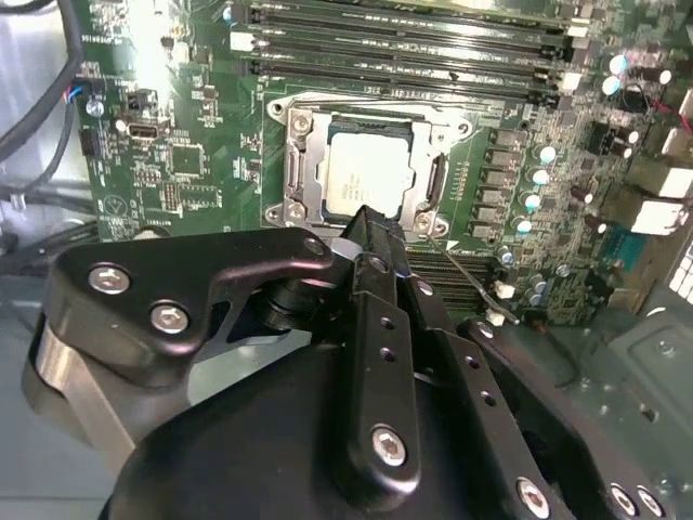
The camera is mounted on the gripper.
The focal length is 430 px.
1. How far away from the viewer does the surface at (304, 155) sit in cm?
21.8
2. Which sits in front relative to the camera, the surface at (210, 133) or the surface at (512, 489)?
surface at (512, 489)
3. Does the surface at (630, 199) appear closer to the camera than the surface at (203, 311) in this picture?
no
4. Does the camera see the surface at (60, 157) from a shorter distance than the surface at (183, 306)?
no
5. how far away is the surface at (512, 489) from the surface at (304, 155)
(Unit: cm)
18.2
